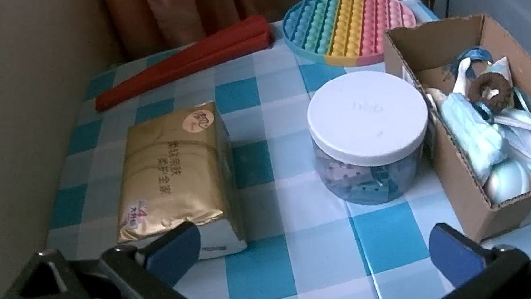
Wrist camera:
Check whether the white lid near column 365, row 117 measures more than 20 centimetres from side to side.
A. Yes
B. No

B

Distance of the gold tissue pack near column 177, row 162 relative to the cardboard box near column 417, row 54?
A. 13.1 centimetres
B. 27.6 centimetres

B

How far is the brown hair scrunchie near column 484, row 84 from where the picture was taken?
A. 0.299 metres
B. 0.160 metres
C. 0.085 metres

A

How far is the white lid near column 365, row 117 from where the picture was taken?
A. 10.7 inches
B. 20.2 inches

A

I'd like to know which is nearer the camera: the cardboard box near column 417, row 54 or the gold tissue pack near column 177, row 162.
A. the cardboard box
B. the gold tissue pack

B

